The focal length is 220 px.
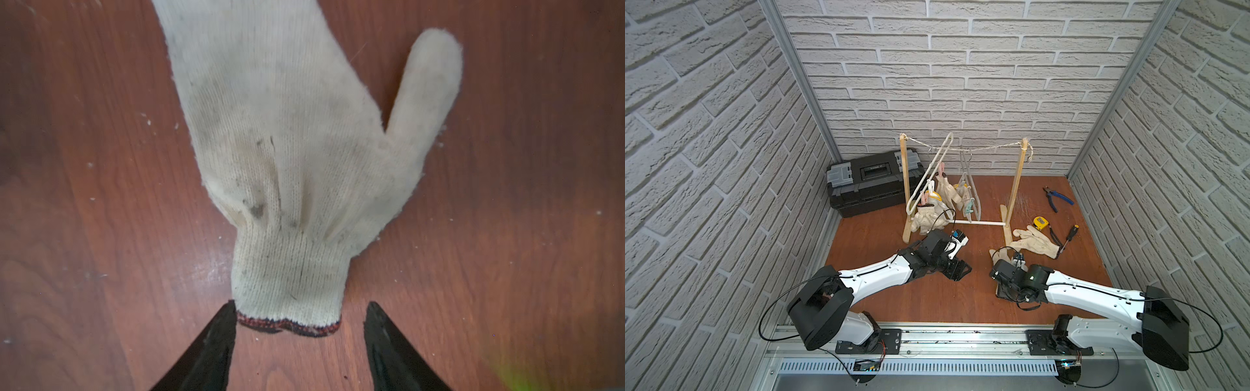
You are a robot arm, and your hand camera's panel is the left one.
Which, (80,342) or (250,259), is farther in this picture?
(80,342)

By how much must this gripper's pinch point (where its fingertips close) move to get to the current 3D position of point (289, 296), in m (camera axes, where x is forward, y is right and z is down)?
(0.018, -0.007, 0.000)

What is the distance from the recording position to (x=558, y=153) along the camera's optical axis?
0.402ft

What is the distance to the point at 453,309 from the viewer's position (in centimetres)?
13.3

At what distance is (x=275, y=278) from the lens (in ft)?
0.364

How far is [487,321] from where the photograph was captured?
13.4 centimetres

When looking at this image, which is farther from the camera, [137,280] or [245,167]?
[137,280]

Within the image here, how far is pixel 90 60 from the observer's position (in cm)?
11.6

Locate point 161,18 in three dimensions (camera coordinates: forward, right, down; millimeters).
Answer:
(109, -70, -80)

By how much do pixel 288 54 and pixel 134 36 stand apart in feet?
0.270

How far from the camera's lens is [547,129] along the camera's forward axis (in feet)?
0.397

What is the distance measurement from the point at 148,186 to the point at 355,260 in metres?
0.125

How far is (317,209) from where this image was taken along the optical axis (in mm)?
106

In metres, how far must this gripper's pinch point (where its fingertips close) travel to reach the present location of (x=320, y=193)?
0.052

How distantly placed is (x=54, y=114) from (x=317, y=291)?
168 mm

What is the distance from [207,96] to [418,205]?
4.91 inches

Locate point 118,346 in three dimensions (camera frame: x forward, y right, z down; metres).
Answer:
(0.137, -0.115, 0.090)

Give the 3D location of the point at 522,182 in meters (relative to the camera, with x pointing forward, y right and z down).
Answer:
(0.124, 0.126, -0.005)

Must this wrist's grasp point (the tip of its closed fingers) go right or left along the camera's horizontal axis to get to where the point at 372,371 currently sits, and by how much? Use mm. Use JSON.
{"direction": "right", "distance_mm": 28}

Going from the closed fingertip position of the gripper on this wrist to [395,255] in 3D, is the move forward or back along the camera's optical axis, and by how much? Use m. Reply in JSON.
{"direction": "forward", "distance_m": 0.033}

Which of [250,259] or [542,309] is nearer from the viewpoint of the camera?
[250,259]

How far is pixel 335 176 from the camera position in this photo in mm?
105

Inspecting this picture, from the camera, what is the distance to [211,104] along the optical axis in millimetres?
107

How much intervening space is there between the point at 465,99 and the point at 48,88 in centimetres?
22.6

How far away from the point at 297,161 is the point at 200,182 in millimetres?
59
